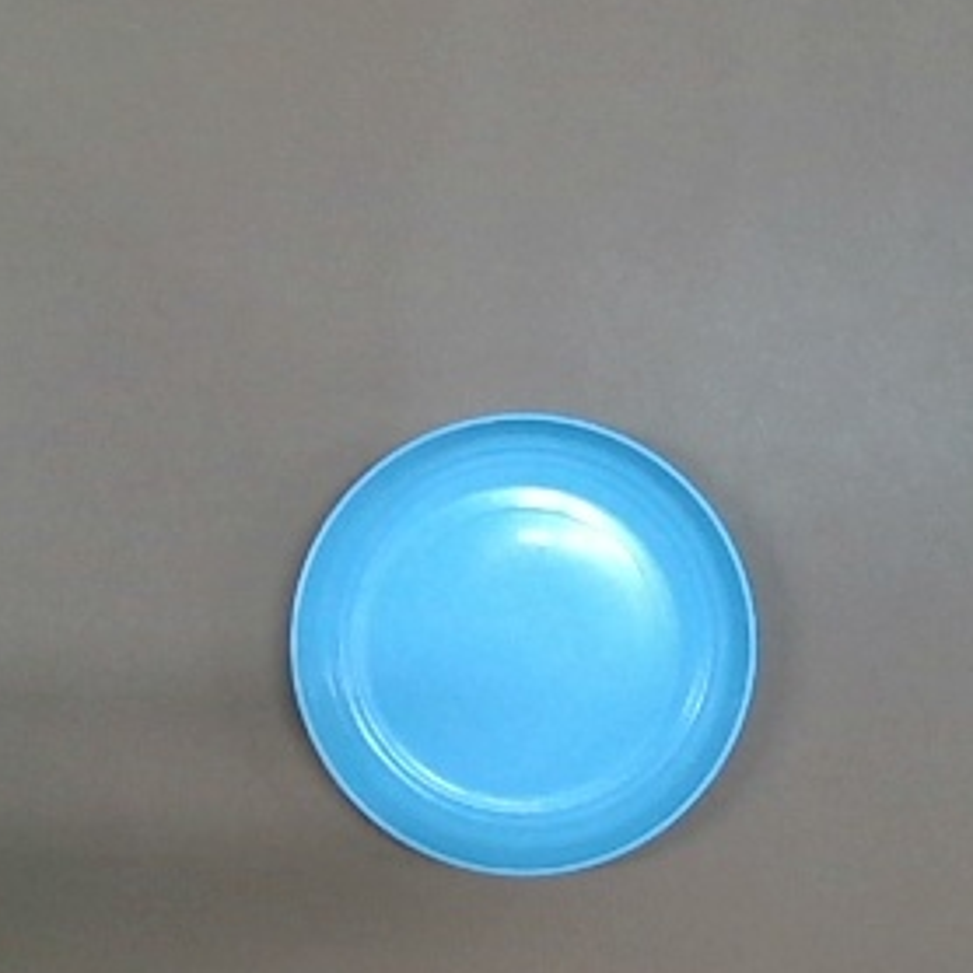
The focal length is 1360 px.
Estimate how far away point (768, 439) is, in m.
0.594
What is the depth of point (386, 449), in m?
0.594
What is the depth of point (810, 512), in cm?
59.6
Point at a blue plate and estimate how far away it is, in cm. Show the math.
Pixel: (526, 603)
Opposite edges: (292, 645), (754, 645)
Apparent size = 754 - 292 = 462 px
Real size ≈ 19.7 cm
Depth = focal length * real size / apparent size = 1360 * 19.7 / 462 = 58.0 cm
